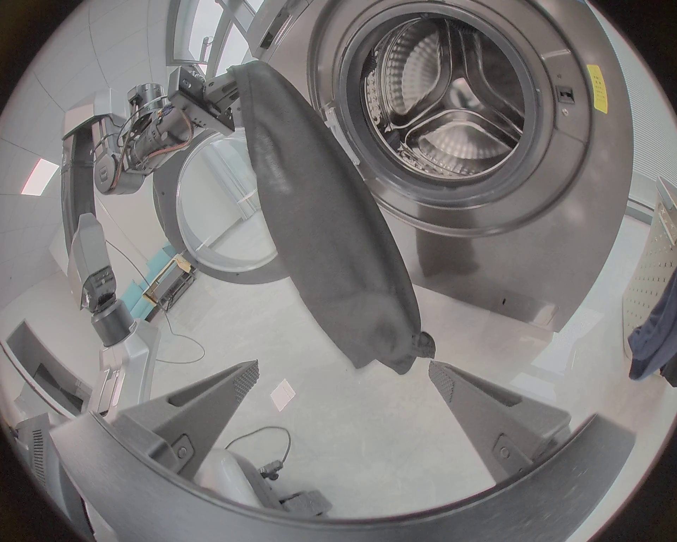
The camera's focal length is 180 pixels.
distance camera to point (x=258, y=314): 84.7 cm
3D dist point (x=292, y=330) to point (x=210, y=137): 63.7 cm
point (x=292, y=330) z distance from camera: 66.4 cm
